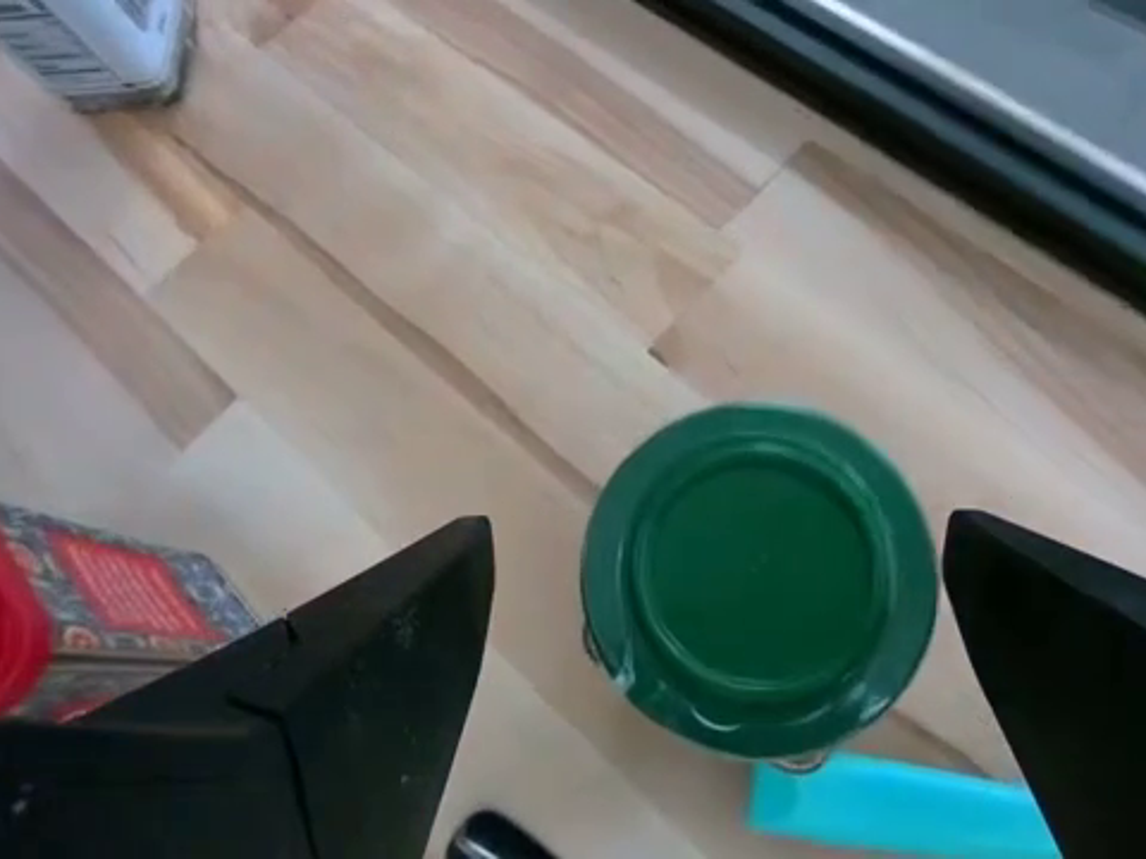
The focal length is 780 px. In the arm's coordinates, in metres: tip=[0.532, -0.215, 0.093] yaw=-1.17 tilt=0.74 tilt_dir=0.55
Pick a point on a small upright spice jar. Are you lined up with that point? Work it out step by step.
Small upright spice jar: pixel (758, 569)
Where the gripper would land if lowered straight down: (740, 558)
Gap right in the picture ≈ 0.003 m
Gap up in the picture ≈ -0.004 m
Picture right, in the arm's axes = (cos(yaw), sin(yaw)) = (cos(-1.17), sin(-1.17)) = (0.390, -0.921)
Picture up, in the arm's axes = (-sin(yaw), cos(yaw)) = (0.921, 0.390)
Move = gap right · picture right + gap up · picture up = 0.003 · (0.390, -0.921) + (-0.004) · (0.921, 0.390) = (-0.003, -0.004) m
Target = tip + move = (0.532, -0.215) + (-0.003, -0.004) = (0.529, -0.219) m
Distance to move = √((-0.003)² + (-0.004)²) = 0.005 m
Lined up (within 0.02 m)? 0.005 < 0.02, so yes
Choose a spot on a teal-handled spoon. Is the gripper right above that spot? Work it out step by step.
Teal-handled spoon: pixel (896, 800)
Where the gripper would land if lowered straight down: (740, 558)
Gap right in the picture ≈ 0.030 m
Gap up in the picture ≈ -0.038 m
Picture right, in the arm's axes = (cos(yaw), sin(yaw)) = (cos(-1.17), sin(-1.17)) = (0.390, -0.921)
Picture up, in the arm's axes = (-sin(yaw), cos(yaw)) = (0.921, 0.390)
Move = gap right · picture right + gap up · picture up = 0.030 · (0.390, -0.921) + (-0.038) · (0.921, 0.390) = (-0.023, -0.042) m
Target = tip + move = (0.532, -0.215) + (-0.023, -0.042) = (0.509, -0.257) m
Distance to move = √((-0.023)² + (-0.042)²) = 0.048 m
Lined up (within 0.02 m)? 0.048 ≥ 0.02, so no
